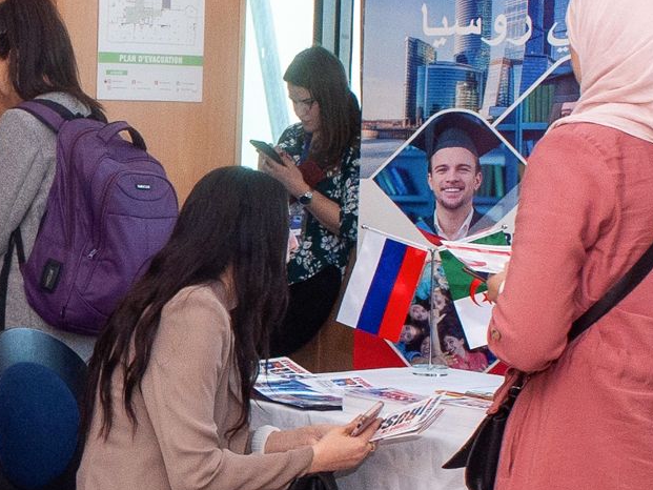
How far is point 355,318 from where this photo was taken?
2.96 metres

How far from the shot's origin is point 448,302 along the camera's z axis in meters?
4.08

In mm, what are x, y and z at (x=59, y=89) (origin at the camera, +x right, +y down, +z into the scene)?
(-577, -335, 3146)

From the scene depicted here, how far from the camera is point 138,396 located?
7.61ft

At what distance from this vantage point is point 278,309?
7.85 ft

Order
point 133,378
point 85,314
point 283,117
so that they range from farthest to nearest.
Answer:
point 283,117
point 85,314
point 133,378

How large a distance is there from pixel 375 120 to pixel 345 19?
2208 mm

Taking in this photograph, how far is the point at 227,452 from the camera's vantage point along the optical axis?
228 centimetres

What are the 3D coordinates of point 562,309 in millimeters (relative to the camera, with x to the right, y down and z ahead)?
(266, 73, 1658)

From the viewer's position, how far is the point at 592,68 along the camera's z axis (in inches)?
67.8

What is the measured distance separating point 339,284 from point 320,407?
2.00 metres

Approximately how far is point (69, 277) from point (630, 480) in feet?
5.24

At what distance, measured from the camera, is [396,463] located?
2.44 metres

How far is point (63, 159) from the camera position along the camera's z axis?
3015mm

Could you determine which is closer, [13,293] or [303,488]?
[303,488]

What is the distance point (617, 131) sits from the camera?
1.66m

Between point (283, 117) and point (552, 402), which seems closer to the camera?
point (552, 402)

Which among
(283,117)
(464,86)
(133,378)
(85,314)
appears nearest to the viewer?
(133,378)

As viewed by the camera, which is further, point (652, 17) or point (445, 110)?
point (445, 110)

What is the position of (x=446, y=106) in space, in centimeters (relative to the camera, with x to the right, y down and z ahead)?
(33, -39, 409)

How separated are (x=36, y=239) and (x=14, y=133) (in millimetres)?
229

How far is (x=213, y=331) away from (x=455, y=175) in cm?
191

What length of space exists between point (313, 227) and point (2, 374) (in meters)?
2.13
